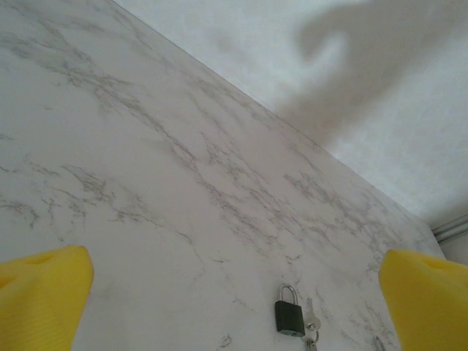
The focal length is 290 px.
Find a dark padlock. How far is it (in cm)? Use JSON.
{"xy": [288, 314], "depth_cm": 28.5}
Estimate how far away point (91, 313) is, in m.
0.195
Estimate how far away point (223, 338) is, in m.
0.242
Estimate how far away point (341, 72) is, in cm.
50.8
